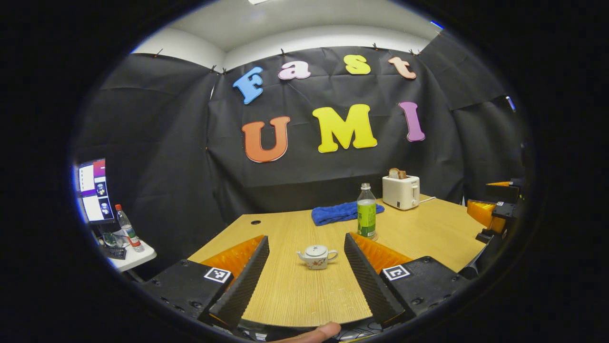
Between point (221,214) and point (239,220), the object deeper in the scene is point (221,214).
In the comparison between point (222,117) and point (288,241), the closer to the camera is point (288,241).
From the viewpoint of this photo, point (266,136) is 33 inches away.
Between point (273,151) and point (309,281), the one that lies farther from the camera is point (273,151).
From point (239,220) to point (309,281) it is 24 inches.
